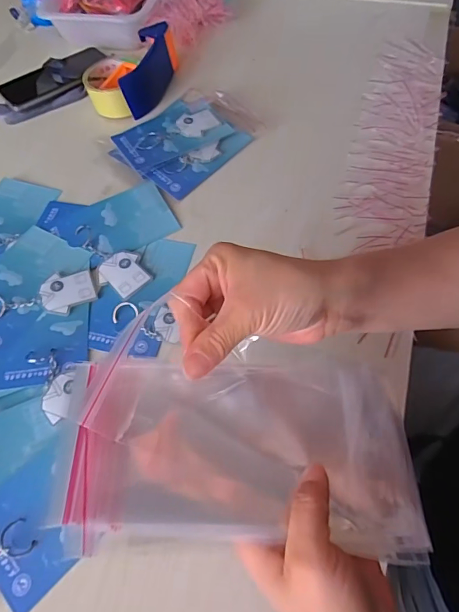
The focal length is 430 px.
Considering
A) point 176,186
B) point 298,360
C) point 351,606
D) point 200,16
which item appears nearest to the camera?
point 351,606

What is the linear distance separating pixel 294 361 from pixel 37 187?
394 millimetres

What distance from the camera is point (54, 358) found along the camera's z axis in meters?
0.397

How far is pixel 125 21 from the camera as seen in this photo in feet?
1.934

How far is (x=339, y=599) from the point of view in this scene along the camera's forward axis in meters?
0.223

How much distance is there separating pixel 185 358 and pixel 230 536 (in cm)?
9.3

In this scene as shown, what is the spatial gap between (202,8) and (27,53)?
0.954ft

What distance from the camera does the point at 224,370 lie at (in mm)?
276

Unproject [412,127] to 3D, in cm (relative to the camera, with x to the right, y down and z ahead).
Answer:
(23.0, -22.5, 51.6)

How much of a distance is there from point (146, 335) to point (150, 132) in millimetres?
269

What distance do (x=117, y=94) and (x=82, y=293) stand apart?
0.282 m

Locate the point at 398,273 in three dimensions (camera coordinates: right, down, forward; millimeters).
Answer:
(111, -23, 281)

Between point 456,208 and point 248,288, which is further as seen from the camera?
point 456,208

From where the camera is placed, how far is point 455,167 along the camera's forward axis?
1066mm

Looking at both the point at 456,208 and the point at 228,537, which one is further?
the point at 456,208

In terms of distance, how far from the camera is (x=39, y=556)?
33.0cm

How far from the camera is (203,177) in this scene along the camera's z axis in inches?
19.72

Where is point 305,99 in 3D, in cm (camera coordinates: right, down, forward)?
(11.0, -29.8, 58.7)

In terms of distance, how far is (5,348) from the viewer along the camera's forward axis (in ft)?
1.316

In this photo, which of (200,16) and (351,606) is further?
(200,16)

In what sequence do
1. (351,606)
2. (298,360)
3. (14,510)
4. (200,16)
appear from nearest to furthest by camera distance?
(351,606) < (298,360) < (14,510) < (200,16)

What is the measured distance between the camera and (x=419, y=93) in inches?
21.77

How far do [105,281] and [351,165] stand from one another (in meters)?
0.302
